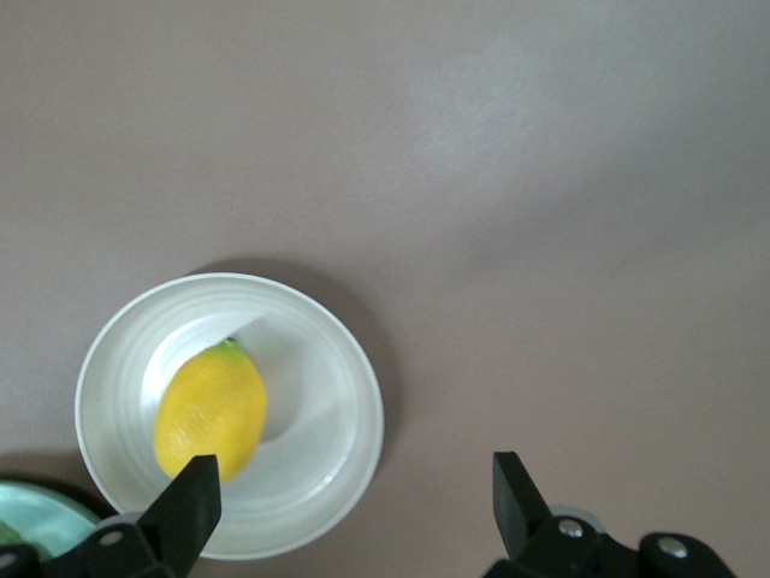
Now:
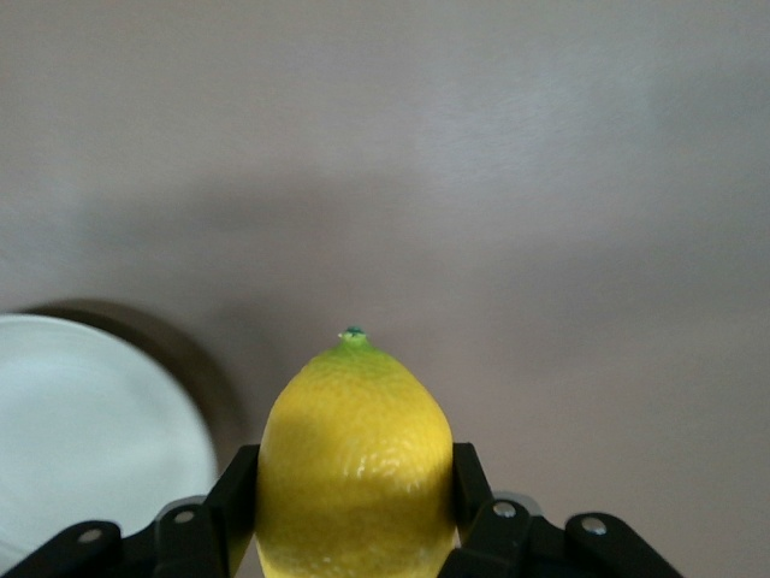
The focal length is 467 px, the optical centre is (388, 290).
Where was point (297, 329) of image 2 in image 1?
[401, 231]
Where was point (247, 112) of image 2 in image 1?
[310, 39]
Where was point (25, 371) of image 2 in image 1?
[169, 333]
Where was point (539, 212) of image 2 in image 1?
[596, 56]
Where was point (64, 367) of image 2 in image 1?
[201, 321]
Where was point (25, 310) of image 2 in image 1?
[155, 279]
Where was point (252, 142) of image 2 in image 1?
[320, 65]
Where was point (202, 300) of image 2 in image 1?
[309, 226]
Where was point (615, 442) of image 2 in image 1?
[734, 266]
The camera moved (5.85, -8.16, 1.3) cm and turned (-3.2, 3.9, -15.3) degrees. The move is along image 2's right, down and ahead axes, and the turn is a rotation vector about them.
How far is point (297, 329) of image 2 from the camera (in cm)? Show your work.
Match in image 1: (401, 231)
Lens distortion: small
Corrected for the turn = (401, 231) rotated by (3.2, -3.9, 15.3) degrees = (388, 206)
Parallax in y = 206 − 329 = -123 px
Pixels from centre = 206 − 290 = -84 px
Depth = (focal length × move down − pixels from centre × move ahead) ÷ parallax = (467 × (-8.16) − (-84) × 1.3) ÷ (-123) = (-3810.72 − (-109.2)) ÷ (-123) = -3701.52 ÷ (-123) = 30.1 cm
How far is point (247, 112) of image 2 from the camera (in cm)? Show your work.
Match in image 1: (310, 39)
Lens distortion: small
Corrected for the turn = (310, 39) rotated by (3.2, -3.9, 15.3) degrees = (350, -15)
Parallax in y = -15 − 112 = -127 px
Pixels from centre = -15 − 290 = -305 px
Depth = (focal length × move down − pixels from centre × move ahead) ÷ parallax = (467 × (-8.16) − (-305) × 1.3) ÷ (-127) = (-3810.72 − (-396.5)) ÷ (-127) = -3414.22 ÷ (-127) = 26.9 cm
